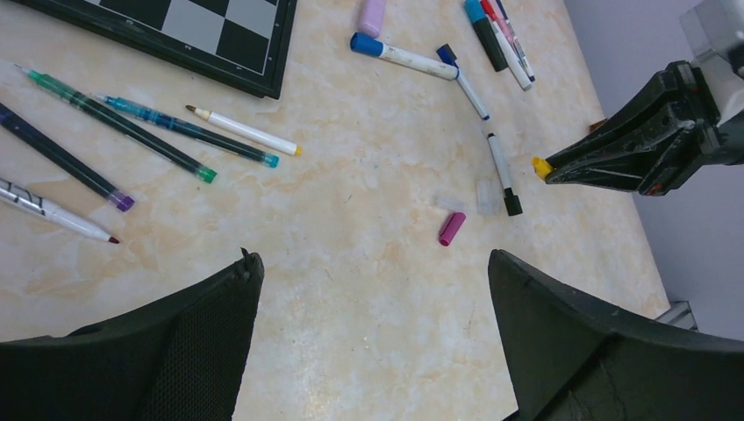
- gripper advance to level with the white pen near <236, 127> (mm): 148
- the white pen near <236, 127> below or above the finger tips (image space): above
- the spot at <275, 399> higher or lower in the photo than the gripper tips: lower
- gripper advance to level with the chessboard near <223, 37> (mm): 198
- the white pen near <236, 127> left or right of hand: left
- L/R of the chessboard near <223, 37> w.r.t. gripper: left
